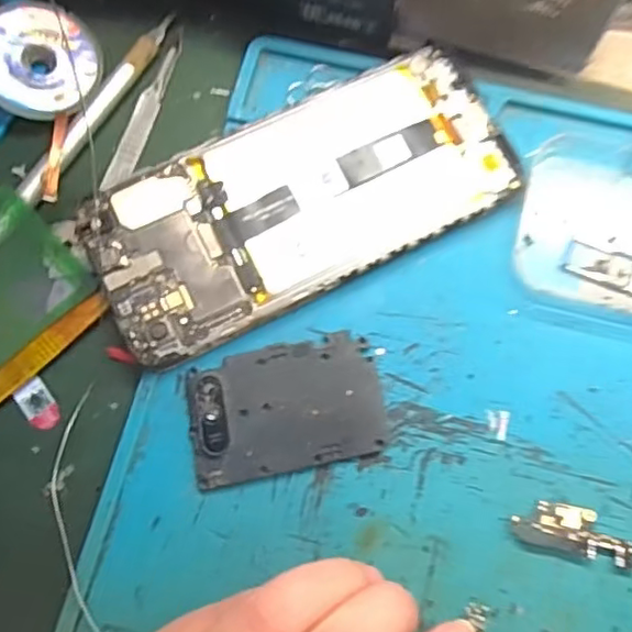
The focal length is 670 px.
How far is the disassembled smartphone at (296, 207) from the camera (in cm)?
25.7
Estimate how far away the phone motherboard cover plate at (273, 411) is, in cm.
23.8
